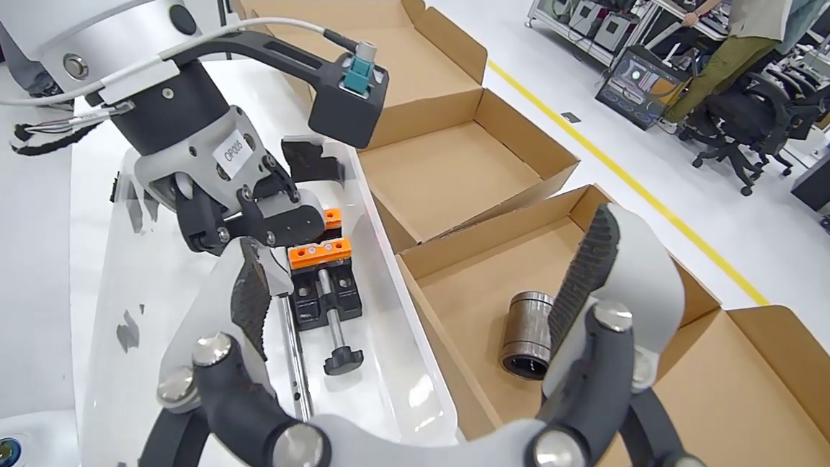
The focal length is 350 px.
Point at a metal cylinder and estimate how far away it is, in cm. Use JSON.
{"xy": [524, 335], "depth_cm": 32.0}
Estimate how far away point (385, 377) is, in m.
0.311
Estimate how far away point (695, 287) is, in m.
0.400
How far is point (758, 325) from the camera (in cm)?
35.2
